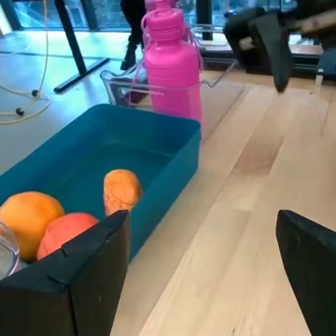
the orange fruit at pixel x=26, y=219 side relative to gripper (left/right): Left
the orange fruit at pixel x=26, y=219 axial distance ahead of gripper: 0.159 m
